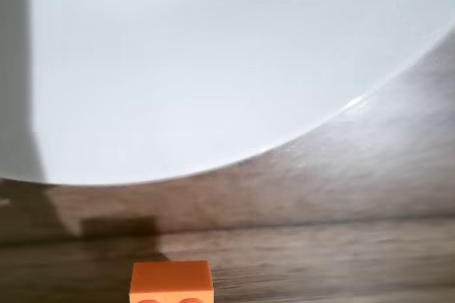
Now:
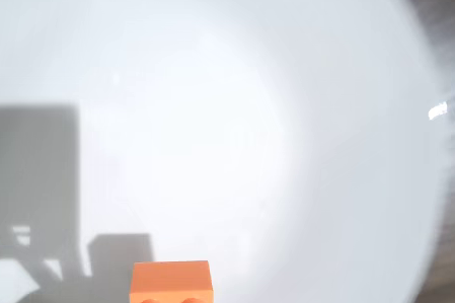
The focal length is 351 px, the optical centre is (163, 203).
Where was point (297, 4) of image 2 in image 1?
out of view
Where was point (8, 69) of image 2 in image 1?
out of view
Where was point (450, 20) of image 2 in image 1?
out of view
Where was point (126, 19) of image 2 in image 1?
out of view
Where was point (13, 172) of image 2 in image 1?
out of view
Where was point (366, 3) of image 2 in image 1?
out of view
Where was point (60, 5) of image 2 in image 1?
out of view
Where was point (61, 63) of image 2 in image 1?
out of view
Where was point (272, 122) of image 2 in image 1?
out of view
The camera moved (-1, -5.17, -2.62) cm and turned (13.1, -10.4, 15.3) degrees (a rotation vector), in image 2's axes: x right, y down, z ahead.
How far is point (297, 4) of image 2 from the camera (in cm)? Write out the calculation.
Match in image 1: out of view, so can't triangulate
Depth ≈ 11.7 cm
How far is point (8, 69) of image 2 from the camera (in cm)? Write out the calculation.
Match in image 1: out of view, so can't triangulate
Depth ≈ 13.4 cm
